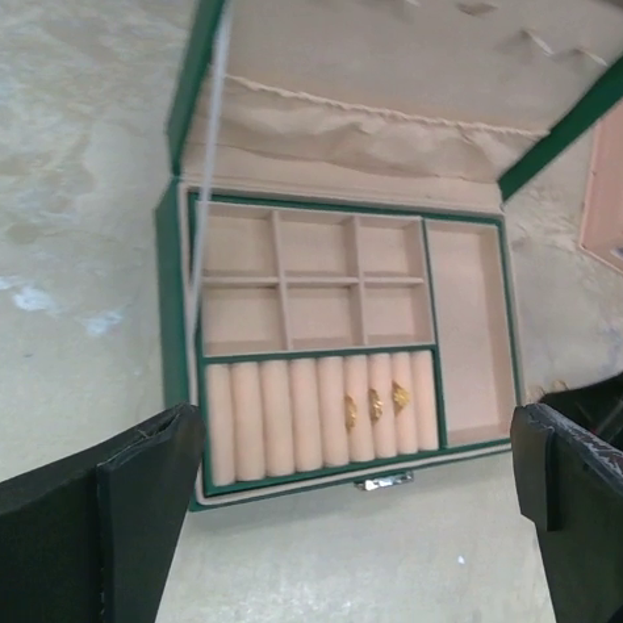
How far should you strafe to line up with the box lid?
About 2.3 centimetres right.
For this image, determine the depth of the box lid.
The camera is 30.7 centimetres from the box lid.
